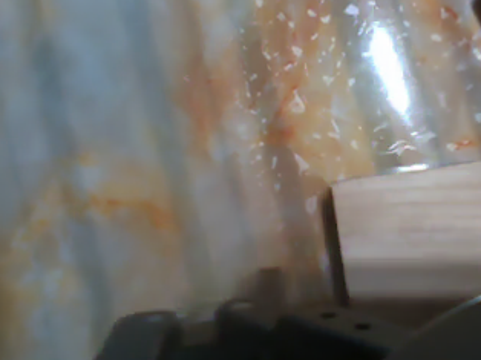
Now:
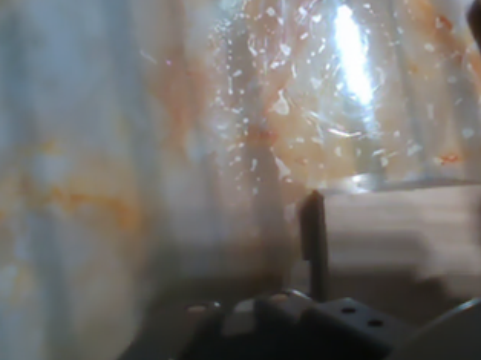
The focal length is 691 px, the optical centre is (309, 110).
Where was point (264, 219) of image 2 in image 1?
[287, 213]
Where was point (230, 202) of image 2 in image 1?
[254, 199]
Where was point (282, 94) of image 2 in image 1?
[297, 93]
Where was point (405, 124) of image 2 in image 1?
[417, 114]
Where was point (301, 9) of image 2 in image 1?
[309, 12]
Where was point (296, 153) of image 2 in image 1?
[313, 149]
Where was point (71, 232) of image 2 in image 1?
[110, 236]
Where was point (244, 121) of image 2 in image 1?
[262, 122]
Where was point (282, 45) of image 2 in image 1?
[294, 47]
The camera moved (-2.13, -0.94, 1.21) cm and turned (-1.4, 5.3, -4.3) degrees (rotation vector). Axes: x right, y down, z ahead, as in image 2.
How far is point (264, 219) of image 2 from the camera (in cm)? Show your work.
Same point in image 1: (287, 213)
Lens distortion: small
Without the rotation = (287, 213) rotated by (1.4, -5.3, 4.3) degrees = (216, 192)
Shift in x = 216 - 264 = -48 px
Pixels from centre = 216 - 309 = -93 px
Depth = (focal length × move right - pixels from centre × move ahead) / shift = (691 × (-2.13) - (-93) × 1.21) / (-48) = (-1471.83 - (-112.53)) / (-48) = -1359.3 / (-48) = 28.3 cm
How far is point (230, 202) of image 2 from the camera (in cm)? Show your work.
Same point in image 1: (254, 199)
Lens distortion: small
Without the rotation = (254, 199) rotated by (1.4, -5.3, 4.3) degrees = (183, 176)
Shift in x = 183 - 230 = -47 px
Pixels from centre = 183 - 309 = -126 px
Depth = (focal length × move right - pixels from centre × move ahead) / shift = (691 × (-2.13) - (-126) × 1.21) / (-47) = (-1471.83 - (-152.46)) / (-47) = -1319.37 / (-47) = 28.1 cm
